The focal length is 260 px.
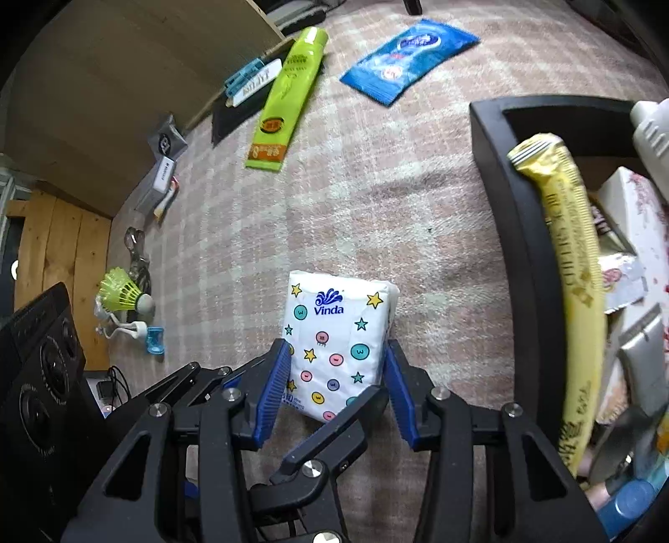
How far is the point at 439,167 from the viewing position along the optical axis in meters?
0.134

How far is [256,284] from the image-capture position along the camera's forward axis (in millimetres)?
187

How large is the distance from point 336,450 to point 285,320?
6.8 centimetres

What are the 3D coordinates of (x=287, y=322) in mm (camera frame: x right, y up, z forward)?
(-23, -22, 125)

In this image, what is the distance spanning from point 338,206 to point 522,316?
12.4cm

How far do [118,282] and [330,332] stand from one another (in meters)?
0.303

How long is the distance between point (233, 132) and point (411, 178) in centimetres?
20.2

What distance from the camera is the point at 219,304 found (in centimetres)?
20.5

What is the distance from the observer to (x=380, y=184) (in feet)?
0.492

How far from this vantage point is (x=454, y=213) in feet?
0.423

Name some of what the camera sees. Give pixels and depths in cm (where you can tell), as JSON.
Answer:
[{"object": "blue clip", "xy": [154, 334], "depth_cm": 25.2}, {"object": "black bin", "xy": [514, 249], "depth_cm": 9.0}, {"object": "shuttlecock", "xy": [121, 293], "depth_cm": 24.1}, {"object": "yellow sachet", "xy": [565, 259]}, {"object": "speaker", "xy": [37, 376]}, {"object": "white Vinda tissue pack", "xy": [334, 325], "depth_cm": 11.4}]

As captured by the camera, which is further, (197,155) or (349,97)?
(197,155)

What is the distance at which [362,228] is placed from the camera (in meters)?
0.153

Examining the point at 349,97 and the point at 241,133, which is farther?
the point at 241,133

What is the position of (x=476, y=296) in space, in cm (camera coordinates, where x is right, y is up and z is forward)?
(7.4, -1.0, 12.0)

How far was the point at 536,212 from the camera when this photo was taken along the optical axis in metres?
0.070

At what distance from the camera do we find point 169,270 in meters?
0.255

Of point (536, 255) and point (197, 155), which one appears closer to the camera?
point (536, 255)
